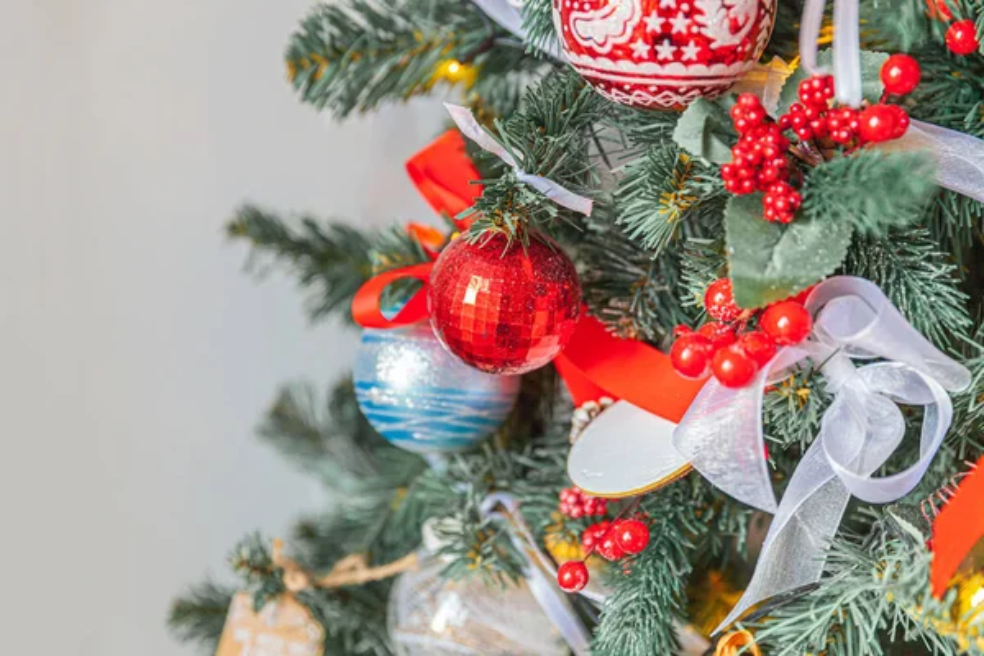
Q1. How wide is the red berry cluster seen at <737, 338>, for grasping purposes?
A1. 0.05m

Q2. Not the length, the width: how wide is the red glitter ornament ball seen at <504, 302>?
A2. 0.06m

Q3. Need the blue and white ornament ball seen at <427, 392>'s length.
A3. 0.07m

